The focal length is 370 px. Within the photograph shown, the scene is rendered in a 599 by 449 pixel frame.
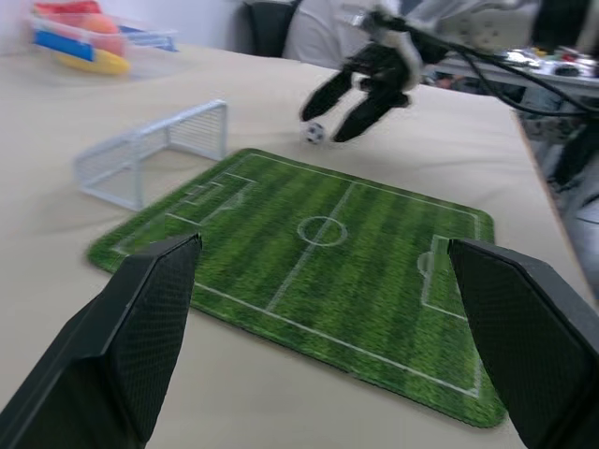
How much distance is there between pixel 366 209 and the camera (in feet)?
0.924

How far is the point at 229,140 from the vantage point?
370mm

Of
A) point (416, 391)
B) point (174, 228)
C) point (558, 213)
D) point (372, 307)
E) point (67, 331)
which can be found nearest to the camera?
point (67, 331)

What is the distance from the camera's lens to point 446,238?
25.9 centimetres

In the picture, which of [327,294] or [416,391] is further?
[327,294]

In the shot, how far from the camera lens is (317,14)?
1050mm

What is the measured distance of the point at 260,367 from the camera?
0.165 metres

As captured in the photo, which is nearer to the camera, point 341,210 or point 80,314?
point 80,314

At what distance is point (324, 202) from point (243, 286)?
0.358 ft

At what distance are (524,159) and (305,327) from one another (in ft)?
1.193

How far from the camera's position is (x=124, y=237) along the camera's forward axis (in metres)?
0.225

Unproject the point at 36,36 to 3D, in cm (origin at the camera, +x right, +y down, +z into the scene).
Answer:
(-37.0, -26.8, 51.0)

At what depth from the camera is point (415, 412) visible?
0.498 feet

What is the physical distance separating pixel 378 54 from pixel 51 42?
44.7cm

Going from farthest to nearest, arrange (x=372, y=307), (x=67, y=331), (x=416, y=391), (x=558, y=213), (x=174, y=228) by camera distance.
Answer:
(x=558, y=213) > (x=174, y=228) > (x=372, y=307) > (x=416, y=391) > (x=67, y=331)

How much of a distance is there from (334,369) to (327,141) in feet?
0.896

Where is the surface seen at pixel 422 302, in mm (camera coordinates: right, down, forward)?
(68, 42, 203)

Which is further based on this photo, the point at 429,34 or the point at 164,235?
the point at 429,34

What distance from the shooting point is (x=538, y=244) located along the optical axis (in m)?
0.268

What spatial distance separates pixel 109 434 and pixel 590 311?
8.4 cm

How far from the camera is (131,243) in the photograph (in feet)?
0.724

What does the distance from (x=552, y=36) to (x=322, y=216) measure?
0.261 m

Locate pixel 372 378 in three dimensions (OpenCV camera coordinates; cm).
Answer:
(3.2, 6.7, 16.2)
